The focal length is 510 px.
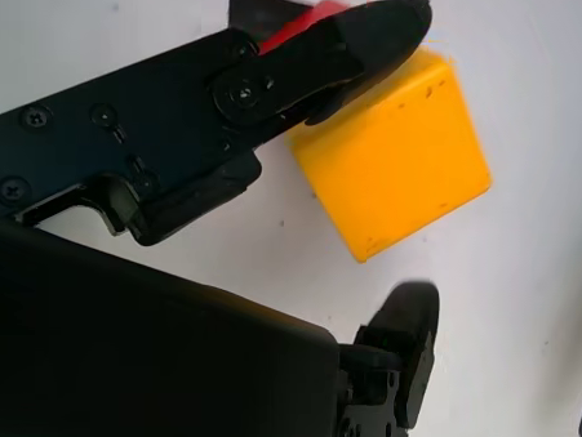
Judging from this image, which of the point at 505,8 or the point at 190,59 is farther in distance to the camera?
the point at 505,8

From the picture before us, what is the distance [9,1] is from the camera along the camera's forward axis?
189 millimetres

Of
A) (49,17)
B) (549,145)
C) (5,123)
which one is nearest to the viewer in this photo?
(5,123)

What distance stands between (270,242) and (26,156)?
17.4 cm

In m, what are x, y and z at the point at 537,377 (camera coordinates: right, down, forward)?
(0.165, 0.106, 0.337)

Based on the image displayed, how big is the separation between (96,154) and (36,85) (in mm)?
153

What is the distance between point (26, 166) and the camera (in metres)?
0.073

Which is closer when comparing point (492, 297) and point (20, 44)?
point (20, 44)

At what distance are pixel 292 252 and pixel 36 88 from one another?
0.133 m

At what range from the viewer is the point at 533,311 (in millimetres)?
312

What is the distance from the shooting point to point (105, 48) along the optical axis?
20.2 centimetres

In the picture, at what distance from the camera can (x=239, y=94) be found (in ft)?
0.293

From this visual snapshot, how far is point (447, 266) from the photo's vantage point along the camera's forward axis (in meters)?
0.282

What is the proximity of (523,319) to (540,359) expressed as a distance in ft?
0.130

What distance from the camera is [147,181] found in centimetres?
8.2

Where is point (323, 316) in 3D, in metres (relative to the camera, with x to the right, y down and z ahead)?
(0.017, 0.052, 0.271)

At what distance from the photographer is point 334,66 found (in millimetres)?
98

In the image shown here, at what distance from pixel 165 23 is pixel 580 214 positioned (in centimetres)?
24.6

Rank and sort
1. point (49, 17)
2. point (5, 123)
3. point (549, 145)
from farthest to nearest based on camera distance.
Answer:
point (549, 145) > point (49, 17) > point (5, 123)

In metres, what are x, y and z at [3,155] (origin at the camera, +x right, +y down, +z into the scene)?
(-0.041, -0.009, 0.071)

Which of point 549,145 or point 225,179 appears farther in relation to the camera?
point 549,145

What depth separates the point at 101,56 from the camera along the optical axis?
0.667 feet

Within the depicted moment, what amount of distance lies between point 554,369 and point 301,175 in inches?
9.26
